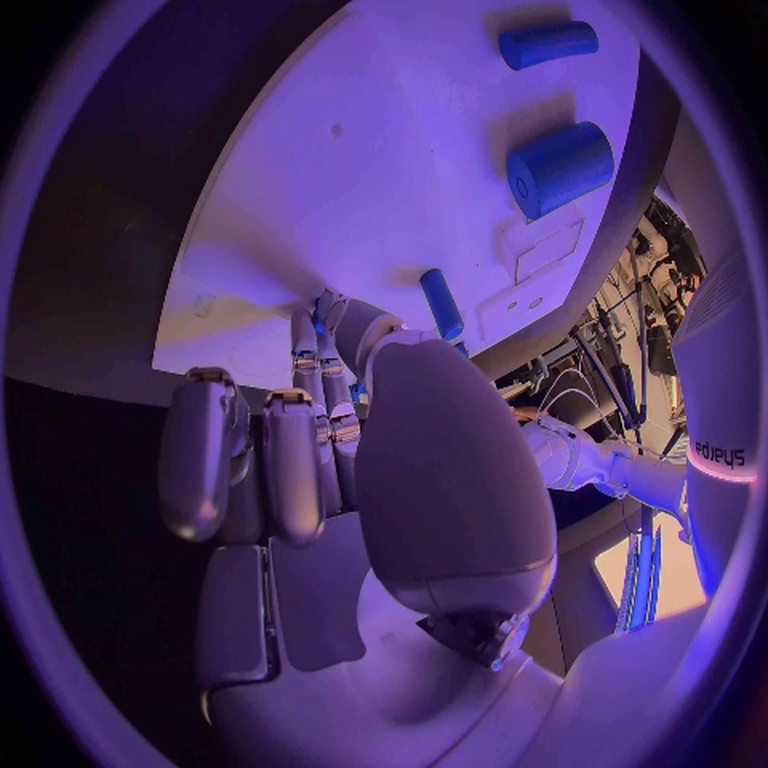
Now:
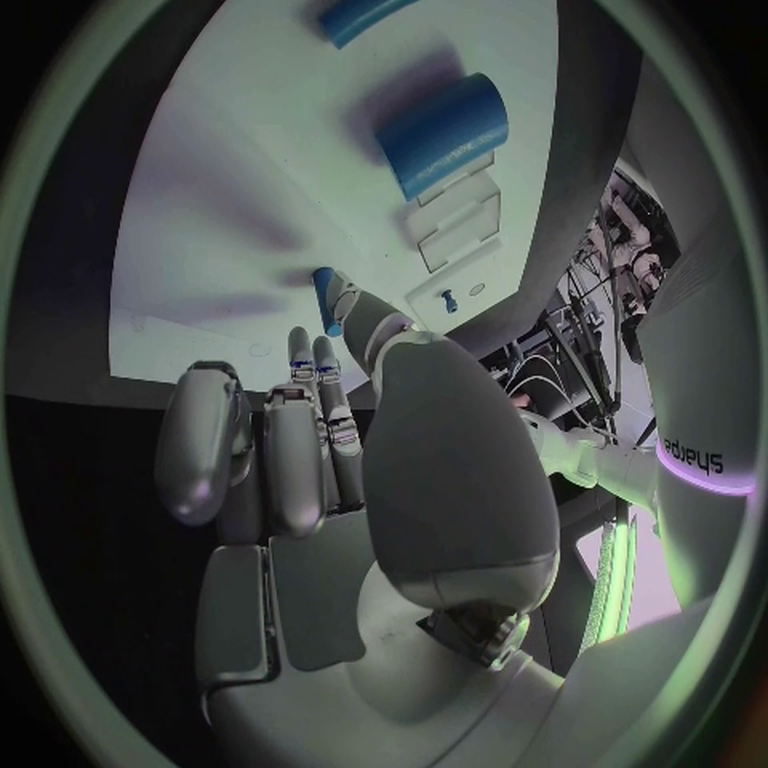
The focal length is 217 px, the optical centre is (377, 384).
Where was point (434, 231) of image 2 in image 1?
[532, 248]
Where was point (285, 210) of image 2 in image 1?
[414, 202]
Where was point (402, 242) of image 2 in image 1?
[493, 253]
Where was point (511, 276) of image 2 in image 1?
[562, 290]
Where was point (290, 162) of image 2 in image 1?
[435, 154]
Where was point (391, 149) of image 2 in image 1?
[536, 173]
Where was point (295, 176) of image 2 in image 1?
[434, 170]
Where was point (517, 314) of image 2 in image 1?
[555, 327]
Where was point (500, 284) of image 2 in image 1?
[552, 298]
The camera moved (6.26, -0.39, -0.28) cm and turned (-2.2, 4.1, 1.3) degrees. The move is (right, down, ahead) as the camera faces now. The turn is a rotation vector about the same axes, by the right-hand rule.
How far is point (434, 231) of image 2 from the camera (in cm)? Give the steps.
In image 1: (532, 248)
Lens distortion: too large to triangulate
Depth by eye: about 13.0 cm
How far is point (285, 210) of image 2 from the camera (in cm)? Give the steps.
In image 1: (414, 202)
Lens distortion: too large to triangulate
Depth by eye: about 10.1 cm
